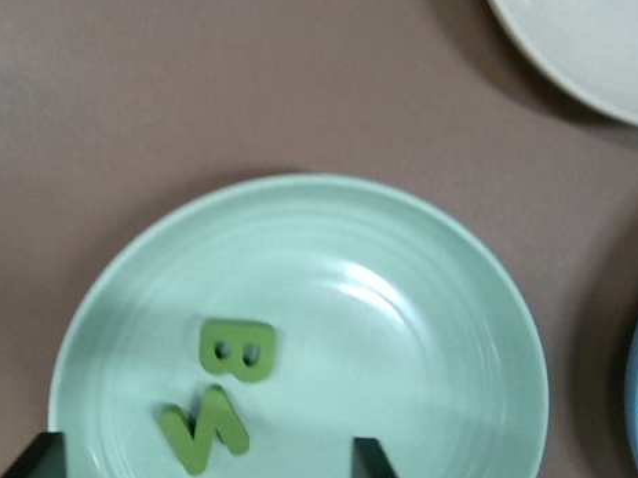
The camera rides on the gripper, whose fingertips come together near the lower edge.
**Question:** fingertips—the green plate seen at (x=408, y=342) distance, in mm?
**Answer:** about 106 millimeters

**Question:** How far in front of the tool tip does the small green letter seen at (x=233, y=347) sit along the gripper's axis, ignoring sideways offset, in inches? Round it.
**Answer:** about 2 inches

